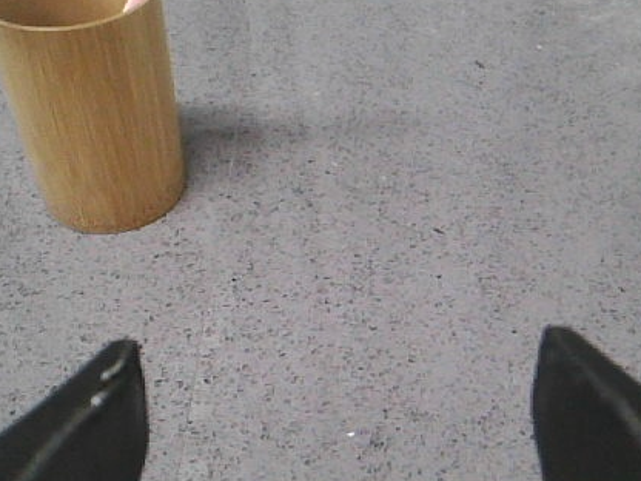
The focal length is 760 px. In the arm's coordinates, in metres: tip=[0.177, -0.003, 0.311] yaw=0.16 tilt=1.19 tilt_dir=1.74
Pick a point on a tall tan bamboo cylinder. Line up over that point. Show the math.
Tall tan bamboo cylinder: at (88, 93)
Going straight down, the gripper lands: below the image
Gap right in the image: about -0.120 m
Gap up in the image: about 0.220 m
Image right, in the arm's axes = (cos(yaw), sin(yaw)) = (cos(0.16), sin(0.16)) = (0.987, 0.159)
Image up, in the arm's axes = (-sin(yaw), cos(yaw)) = (-0.159, 0.987)
Move = gap right * image right + gap up * image up = -0.120 * (0.987, 0.159) + 0.220 * (-0.159, 0.987) = (-0.153, 0.198) m
New position = tip + move = (0.177, -0.003) + (-0.153, 0.198) = (0.024, 0.195) m
Length of the move = sqrt((-0.153)^2 + 0.198^2) = 0.250 m
Lined up before moving (within 0.02 m)? 0.250 >= 0.02, so no
